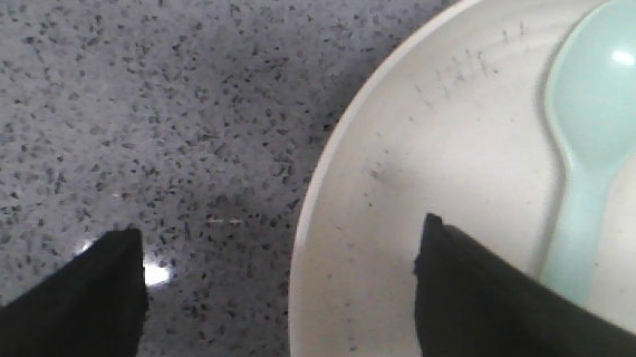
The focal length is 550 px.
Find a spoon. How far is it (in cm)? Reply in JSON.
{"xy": [589, 93], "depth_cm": 17.2}
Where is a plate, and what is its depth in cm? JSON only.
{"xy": [443, 135], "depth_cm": 17.6}
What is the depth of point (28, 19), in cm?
18.3
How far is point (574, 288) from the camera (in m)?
0.171
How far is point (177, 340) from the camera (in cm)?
16.9
